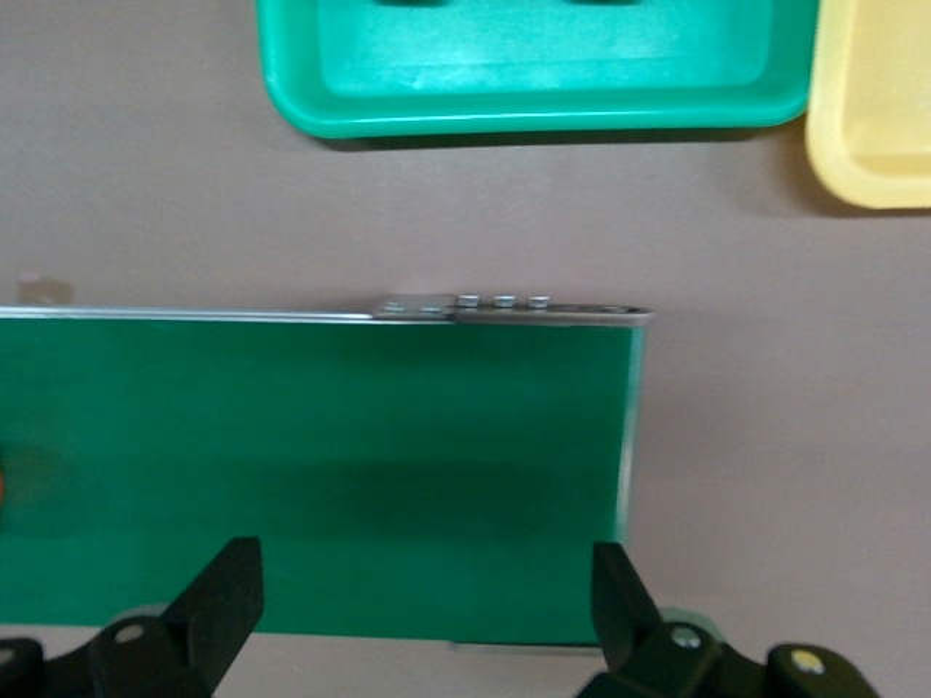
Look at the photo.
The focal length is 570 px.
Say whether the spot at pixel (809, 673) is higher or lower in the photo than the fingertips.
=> In the photo, the spot at pixel (809, 673) appears lower than the fingertips.
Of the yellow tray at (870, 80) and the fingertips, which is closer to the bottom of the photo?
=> The fingertips are nearer the bottom of the photo than the yellow tray at (870, 80).
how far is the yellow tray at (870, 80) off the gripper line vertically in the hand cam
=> Around 17.4 centimeters up, I think.
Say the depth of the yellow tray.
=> Roughly 26.2 centimeters.
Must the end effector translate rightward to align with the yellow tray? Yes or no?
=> yes
